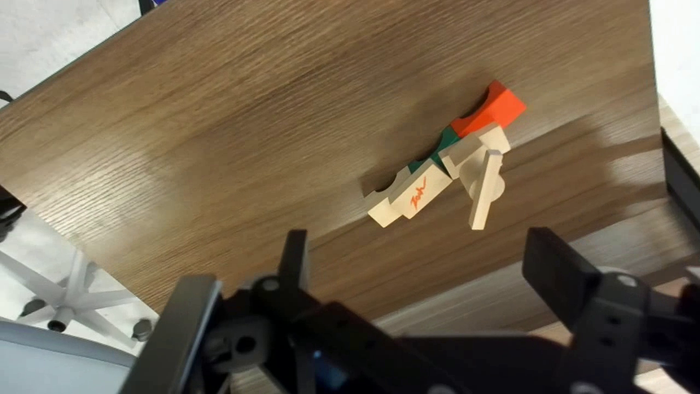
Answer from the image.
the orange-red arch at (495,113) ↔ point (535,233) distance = 0.255 m
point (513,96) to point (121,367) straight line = 1.056 m
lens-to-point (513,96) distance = 0.375 m
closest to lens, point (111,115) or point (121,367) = point (111,115)
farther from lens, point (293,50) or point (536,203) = point (536,203)
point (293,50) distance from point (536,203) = 0.327 m
